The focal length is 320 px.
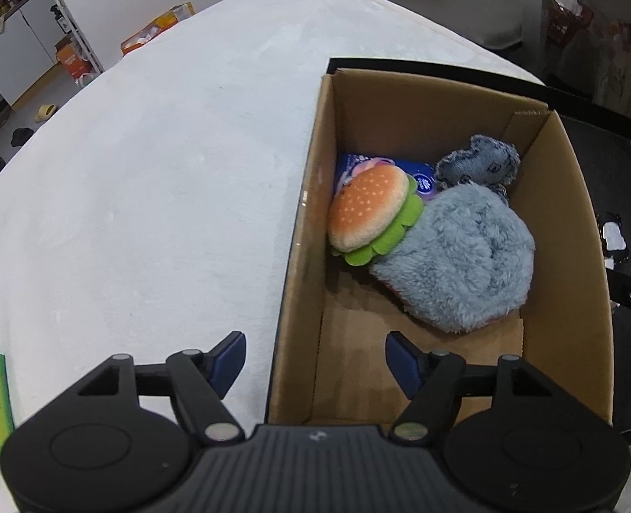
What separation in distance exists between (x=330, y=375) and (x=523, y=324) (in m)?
0.129

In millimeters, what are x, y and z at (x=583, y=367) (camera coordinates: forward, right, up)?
(109, 131, -53)

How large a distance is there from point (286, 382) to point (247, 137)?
0.236 m

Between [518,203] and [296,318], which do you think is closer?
[296,318]

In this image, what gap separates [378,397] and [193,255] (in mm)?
166

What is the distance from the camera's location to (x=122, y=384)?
0.072m

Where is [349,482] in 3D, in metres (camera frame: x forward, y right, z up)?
(0.045, 0.006, -0.039)

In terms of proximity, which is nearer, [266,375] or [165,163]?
[266,375]

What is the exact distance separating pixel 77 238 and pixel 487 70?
483 mm

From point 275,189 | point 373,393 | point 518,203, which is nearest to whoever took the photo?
point 373,393

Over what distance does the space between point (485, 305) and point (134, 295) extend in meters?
0.243

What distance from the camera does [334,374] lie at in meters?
0.182

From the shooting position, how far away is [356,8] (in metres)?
0.370

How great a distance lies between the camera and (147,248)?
0.798ft

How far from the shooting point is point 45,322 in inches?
9.00

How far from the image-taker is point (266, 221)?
0.238m

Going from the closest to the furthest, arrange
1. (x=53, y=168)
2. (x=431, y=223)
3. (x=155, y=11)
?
(x=431, y=223)
(x=53, y=168)
(x=155, y=11)

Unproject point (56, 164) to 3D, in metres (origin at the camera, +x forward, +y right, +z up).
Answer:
(0.325, -0.358, 0.129)

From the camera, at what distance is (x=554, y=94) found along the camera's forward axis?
237 mm

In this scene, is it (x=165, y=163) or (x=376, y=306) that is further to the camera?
(x=165, y=163)

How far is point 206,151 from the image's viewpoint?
0.916 ft

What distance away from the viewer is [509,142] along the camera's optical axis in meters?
0.176

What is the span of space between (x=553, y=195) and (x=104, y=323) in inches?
13.21
